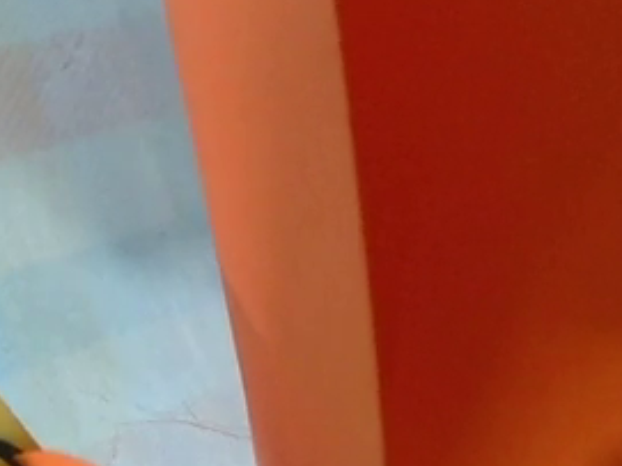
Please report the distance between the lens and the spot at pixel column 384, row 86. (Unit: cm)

Roughly 10 cm.

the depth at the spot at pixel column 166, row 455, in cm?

Roughly 22 cm.

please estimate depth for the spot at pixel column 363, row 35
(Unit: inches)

Roughly 4 in.

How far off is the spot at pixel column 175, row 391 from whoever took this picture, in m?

Roughly 0.20 m.

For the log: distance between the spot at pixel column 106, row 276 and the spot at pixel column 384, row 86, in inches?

Roughly 5 in.

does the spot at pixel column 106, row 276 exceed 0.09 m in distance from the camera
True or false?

True.

